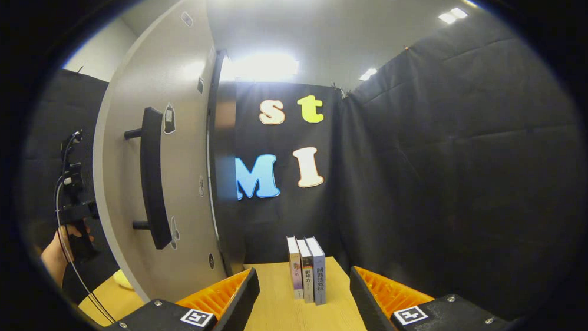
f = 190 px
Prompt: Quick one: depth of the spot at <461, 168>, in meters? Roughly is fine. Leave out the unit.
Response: 0.51

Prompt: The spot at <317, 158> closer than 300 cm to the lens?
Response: Yes

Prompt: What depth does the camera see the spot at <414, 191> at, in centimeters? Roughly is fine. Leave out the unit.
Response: 78

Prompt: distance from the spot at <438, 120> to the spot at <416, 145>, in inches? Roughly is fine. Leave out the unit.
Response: 8

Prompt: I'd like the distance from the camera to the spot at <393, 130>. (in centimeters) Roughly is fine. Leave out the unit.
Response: 94

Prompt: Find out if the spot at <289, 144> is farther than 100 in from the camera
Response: No

